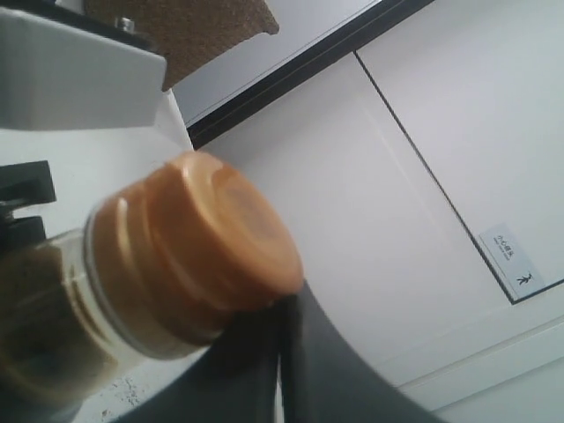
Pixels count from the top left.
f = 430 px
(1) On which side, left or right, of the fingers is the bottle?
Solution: left
